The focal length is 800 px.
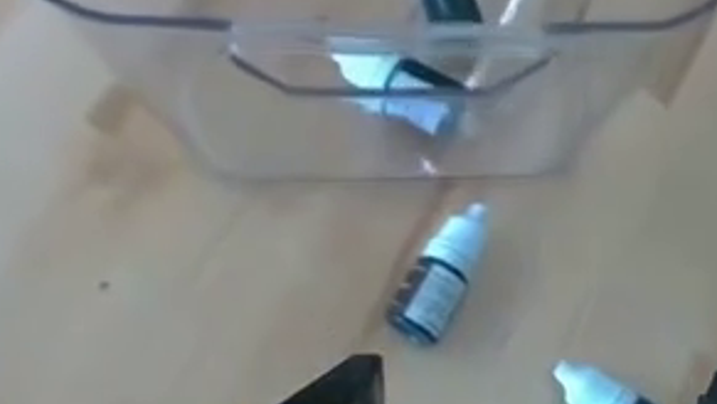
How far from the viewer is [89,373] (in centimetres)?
26.9

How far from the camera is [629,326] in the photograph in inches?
10.55

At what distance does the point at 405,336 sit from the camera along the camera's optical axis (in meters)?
0.269

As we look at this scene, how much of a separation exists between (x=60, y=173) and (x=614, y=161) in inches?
7.81

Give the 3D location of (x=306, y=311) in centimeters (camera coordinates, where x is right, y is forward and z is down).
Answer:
(-1.6, 27.4, 3.7)

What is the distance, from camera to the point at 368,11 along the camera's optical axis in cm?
31.8

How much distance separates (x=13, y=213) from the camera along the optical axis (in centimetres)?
29.1

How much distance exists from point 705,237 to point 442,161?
0.333 ft

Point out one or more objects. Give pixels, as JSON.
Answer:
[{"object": "tray", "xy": [378, 52]}]

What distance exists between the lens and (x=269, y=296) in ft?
0.908

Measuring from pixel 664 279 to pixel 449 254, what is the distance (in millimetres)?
80

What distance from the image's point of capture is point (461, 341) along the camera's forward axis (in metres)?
0.269

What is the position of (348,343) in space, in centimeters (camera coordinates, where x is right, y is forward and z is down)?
(-0.3, 27.0, 4.8)

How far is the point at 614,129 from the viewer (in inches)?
11.71

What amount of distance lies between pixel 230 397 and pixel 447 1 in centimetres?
15.7
